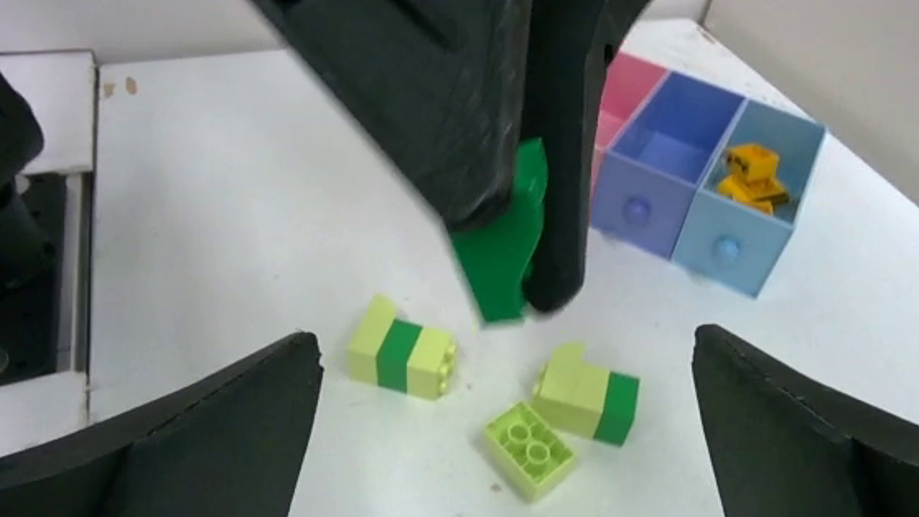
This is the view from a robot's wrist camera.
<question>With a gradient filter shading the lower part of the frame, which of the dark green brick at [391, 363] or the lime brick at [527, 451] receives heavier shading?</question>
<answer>the lime brick</answer>
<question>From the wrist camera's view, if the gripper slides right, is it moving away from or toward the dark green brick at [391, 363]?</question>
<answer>away from</answer>
